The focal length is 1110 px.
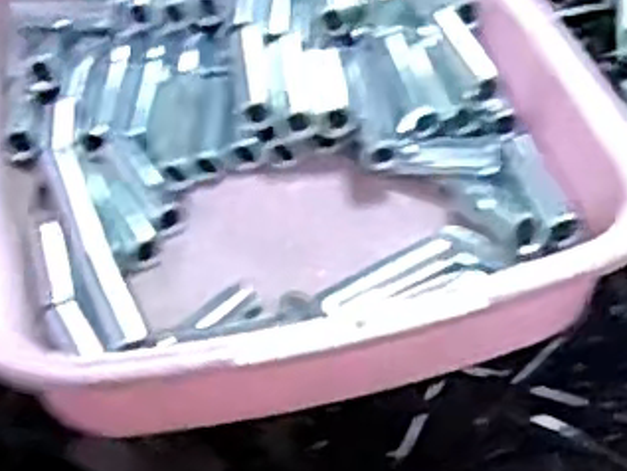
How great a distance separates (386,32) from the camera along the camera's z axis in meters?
0.49

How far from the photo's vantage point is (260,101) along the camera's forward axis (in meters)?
0.46

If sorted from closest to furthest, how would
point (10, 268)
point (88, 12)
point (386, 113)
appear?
point (10, 268), point (386, 113), point (88, 12)

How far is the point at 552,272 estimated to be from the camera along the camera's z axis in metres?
0.35

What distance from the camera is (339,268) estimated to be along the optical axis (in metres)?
0.42

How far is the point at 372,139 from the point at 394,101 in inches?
1.02

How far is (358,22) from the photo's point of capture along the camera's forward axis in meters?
0.49

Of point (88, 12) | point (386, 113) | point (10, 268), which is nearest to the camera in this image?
point (10, 268)

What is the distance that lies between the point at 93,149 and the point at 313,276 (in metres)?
0.11

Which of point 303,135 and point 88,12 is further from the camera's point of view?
point 88,12

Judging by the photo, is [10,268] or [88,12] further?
[88,12]

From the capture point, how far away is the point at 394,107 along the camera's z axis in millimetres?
452

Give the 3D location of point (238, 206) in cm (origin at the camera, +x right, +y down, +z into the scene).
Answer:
(-3.1, -1.2, 45.4)

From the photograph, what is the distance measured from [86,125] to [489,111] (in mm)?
172

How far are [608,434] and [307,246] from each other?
0.17 meters

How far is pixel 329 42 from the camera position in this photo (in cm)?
48.5

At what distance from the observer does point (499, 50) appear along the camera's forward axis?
47.4 centimetres

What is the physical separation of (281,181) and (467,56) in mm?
91

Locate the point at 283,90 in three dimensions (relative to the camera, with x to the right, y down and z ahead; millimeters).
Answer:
(-12, -60, 461)

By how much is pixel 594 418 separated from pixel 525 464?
0.125 ft

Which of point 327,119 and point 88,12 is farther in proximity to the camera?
point 88,12

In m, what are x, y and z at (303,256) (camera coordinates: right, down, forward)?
(-0.004, 0.008, 0.433)

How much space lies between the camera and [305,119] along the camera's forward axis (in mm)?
451
